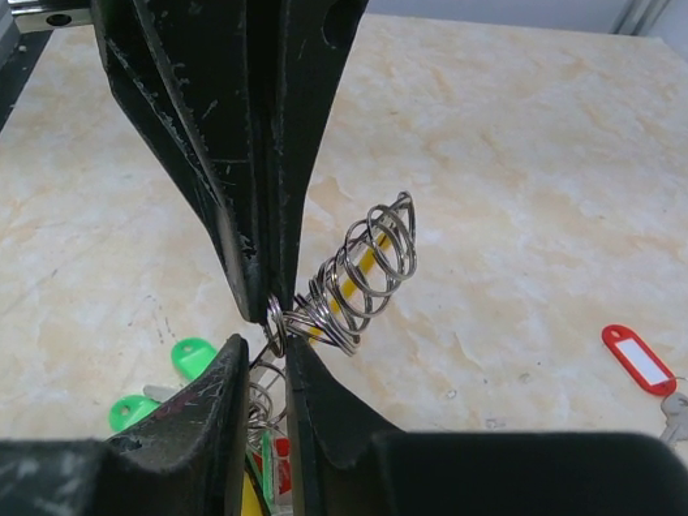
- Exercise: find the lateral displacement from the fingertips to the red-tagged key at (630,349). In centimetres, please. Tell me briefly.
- Approximately 20.9 cm right.
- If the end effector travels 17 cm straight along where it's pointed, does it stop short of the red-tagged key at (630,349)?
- Nope.
